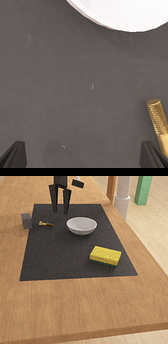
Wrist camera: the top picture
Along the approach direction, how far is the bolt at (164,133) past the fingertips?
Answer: 0.046 metres.
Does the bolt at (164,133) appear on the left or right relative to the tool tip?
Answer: Right.
